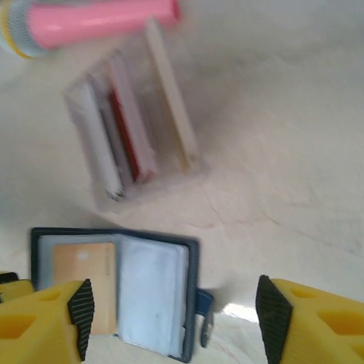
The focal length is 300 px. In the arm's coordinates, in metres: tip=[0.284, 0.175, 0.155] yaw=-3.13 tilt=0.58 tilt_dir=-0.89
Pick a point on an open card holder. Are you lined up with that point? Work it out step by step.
Open card holder: pixel (151, 284)
Going straight down, the gripper lands at: (248, 225)
Gap right in the picture ≈ -0.082 m
Gap up in the picture ≈ -0.054 m
Picture right, in the arm's axes = (cos(yaw), sin(yaw)) = (cos(-3.13), sin(-3.13)) = (-1.000, -0.012)
Picture up, in the arm's axes = (-sin(yaw), cos(yaw)) = (0.012, -1.000)
Move = gap right × picture right + gap up × picture up = -0.082 × (-1.000, -0.012) + (-0.054) × (0.012, -1.000) = (0.081, 0.055) m
Goal = tip + move = (0.284, 0.175) + (0.081, 0.055) = (0.365, 0.230) m
Length of the move = √(0.081² + 0.055²) = 0.098 m
Lined up (within 0.02 m)? 0.098 ≥ 0.02, so no
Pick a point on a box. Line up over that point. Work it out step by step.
Box: pixel (192, 163)
Going straight down, the gripper lands at: (248, 225)
Gap right in the picture ≈ -0.021 m
Gap up in the picture ≈ 0.046 m
Picture right, in the arm's axes = (cos(yaw), sin(yaw)) = (cos(-3.13), sin(-3.13)) = (-1.000, -0.012)
Picture up, in the arm's axes = (-sin(yaw), cos(yaw)) = (0.012, -1.000)
Move = gap right × picture right + gap up × picture up = -0.021 × (-1.000, -0.012) + 0.046 × (0.012, -1.000) = (0.022, -0.046) m
Goal = tip + move = (0.284, 0.175) + (0.022, -0.046) = (0.306, 0.129) m
Length of the move = √(0.022² + (-0.046)²) = 0.051 m
Lined up already (within 0.02 m)? 0.051 ≥ 0.02, so no
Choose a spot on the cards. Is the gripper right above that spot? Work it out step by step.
Cards: pixel (130, 129)
Going straight down, the gripper lands at: (248, 225)
Gap right in the picture ≈ -0.064 m
Gap up in the picture ≈ 0.070 m
Picture right, in the arm's axes = (cos(yaw), sin(yaw)) = (cos(-3.13), sin(-3.13)) = (-1.000, -0.012)
Picture up, in the arm's axes = (-sin(yaw), cos(yaw)) = (0.012, -1.000)
Move = gap right × picture right + gap up × picture up = -0.064 × (-1.000, -0.012) + 0.070 × (0.012, -1.000) = (0.065, -0.069) m
Goal = tip + move = (0.284, 0.175) + (0.065, -0.069) = (0.349, 0.106) m
Length of the move = √(0.065² + (-0.069)²) = 0.095 m
Lined up (within 0.02 m)? 0.095 ≥ 0.02, so no
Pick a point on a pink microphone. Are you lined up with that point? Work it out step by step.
Pink microphone: pixel (83, 23)
Going straight down, the gripper lands at: (248, 225)
Gap right in the picture ≈ -0.130 m
Gap up in the picture ≈ 0.172 m
Picture right, in the arm's axes = (cos(yaw), sin(yaw)) = (cos(-3.13), sin(-3.13)) = (-1.000, -0.012)
Picture up, in the arm's axes = (-sin(yaw), cos(yaw)) = (0.012, -1.000)
Move = gap right × picture right + gap up × picture up = -0.130 × (-1.000, -0.012) + 0.172 × (0.012, -1.000) = (0.132, -0.170) m
Goal = tip + move = (0.284, 0.175) + (0.132, -0.170) = (0.416, 0.005) m
Length of the move = √(0.132² + (-0.170)²) = 0.215 m
Lined up (within 0.02 m)? 0.215 ≥ 0.02, so no
